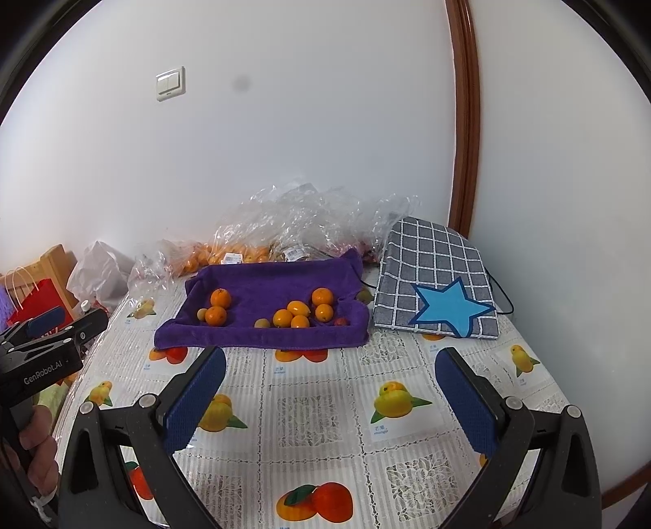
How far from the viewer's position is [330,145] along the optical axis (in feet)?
1.916

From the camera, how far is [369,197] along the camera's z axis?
2.194 feet

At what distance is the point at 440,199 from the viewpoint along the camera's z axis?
2.263 ft

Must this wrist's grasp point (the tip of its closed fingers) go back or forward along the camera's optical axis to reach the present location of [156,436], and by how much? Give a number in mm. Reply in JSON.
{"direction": "back", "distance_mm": 81}

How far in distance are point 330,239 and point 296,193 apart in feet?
0.518

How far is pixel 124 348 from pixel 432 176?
886mm

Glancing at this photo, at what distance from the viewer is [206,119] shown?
49.8 cm

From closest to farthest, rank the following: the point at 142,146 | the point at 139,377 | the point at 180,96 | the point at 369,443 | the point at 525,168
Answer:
the point at 369,443, the point at 139,377, the point at 525,168, the point at 180,96, the point at 142,146

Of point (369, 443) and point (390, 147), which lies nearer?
point (369, 443)

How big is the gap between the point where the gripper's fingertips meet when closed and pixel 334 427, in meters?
0.210

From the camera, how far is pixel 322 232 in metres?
0.599

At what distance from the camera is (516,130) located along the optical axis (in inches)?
15.16

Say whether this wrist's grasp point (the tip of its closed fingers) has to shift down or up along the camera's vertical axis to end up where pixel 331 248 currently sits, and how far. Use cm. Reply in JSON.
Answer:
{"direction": "up", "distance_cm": 10.3}

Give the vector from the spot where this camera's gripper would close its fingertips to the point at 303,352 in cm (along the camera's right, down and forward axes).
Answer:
(-4.4, 8.4, 25.1)

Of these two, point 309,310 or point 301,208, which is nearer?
point 309,310

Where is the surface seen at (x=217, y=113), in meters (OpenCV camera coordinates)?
(-0.292, -0.419, 0.496)

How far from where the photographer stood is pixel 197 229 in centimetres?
65.3

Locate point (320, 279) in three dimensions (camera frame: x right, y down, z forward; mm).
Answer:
(-23, 7, 541)

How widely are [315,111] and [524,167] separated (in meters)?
0.522

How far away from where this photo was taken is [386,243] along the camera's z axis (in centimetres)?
54.0

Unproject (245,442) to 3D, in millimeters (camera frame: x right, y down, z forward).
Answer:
(-106, 208, 249)

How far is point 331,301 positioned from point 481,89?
69.9cm

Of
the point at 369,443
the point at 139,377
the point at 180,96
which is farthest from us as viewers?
the point at 180,96

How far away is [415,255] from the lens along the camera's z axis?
0.530 metres

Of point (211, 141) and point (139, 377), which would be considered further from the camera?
point (211, 141)

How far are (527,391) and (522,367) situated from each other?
0.165 feet

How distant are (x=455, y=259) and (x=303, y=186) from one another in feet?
1.379
